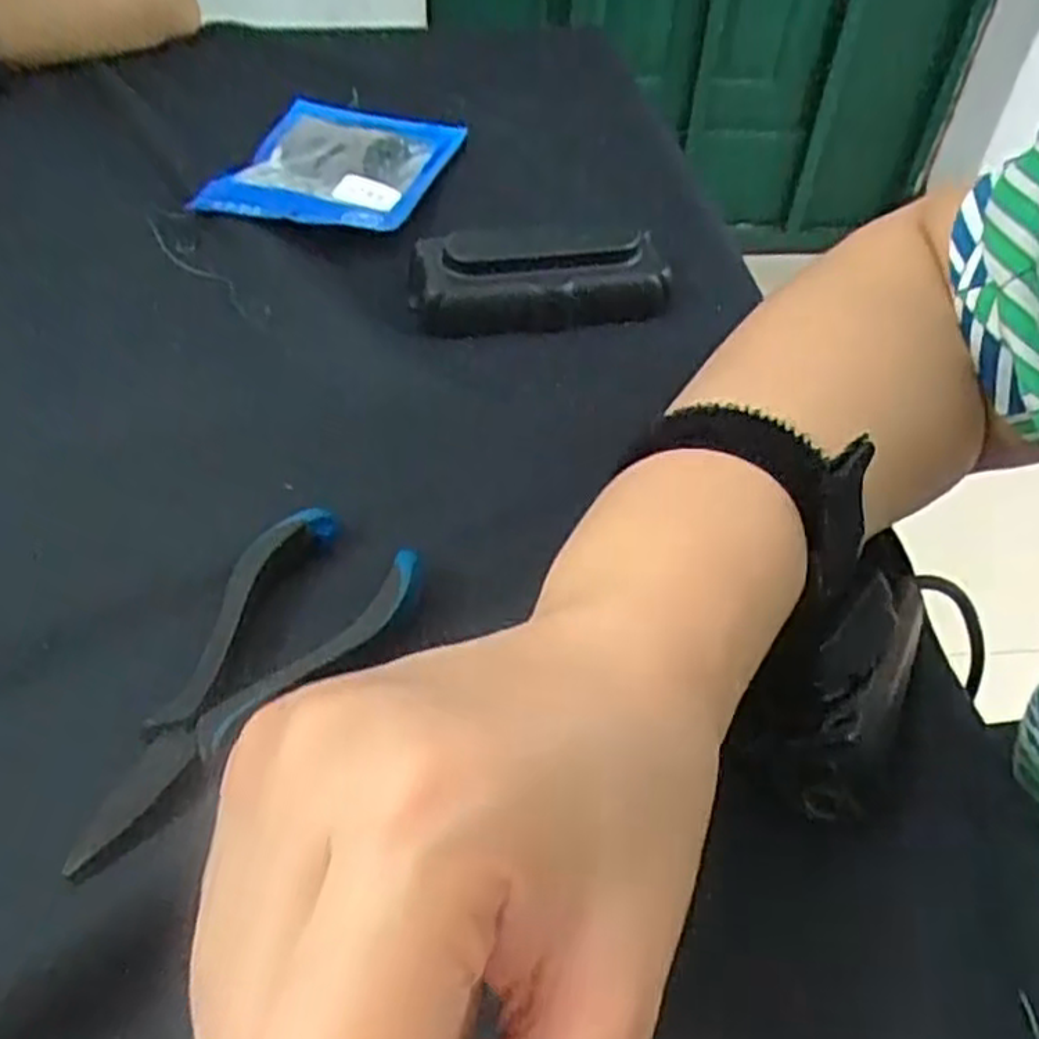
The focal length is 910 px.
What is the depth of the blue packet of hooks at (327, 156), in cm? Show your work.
Edges: (188, 209), (466, 131)
True span ≈ 14.8 cm
Span in pixels = √((466 − 188)² + (209 − 131)²) = 289 px
Depth = focal length × true span / span in pixels = 910 × 14.8 / 289 = 46.6 cm
